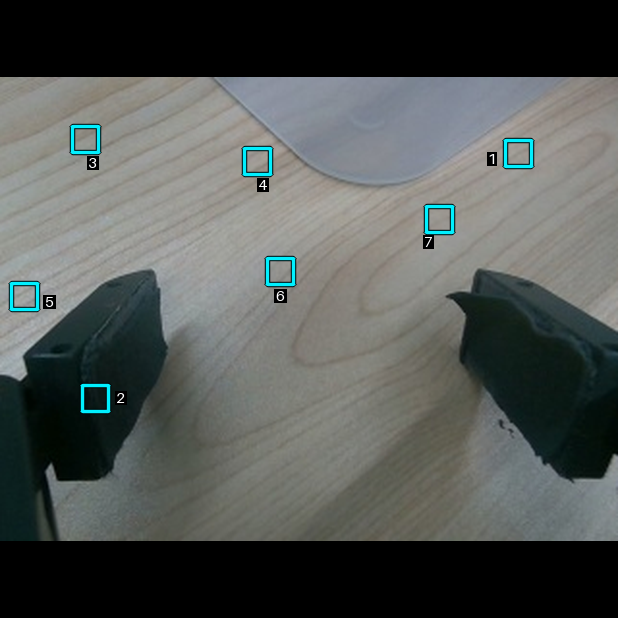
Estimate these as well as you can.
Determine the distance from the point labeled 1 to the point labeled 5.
15.3 cm
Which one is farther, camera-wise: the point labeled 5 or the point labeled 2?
the point labeled 5
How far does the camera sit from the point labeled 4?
12.9 cm
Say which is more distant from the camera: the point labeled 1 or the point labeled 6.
the point labeled 1
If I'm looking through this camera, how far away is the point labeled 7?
12.5 cm
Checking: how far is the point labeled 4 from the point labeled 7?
5.8 cm
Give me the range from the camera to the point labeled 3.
12.9 cm
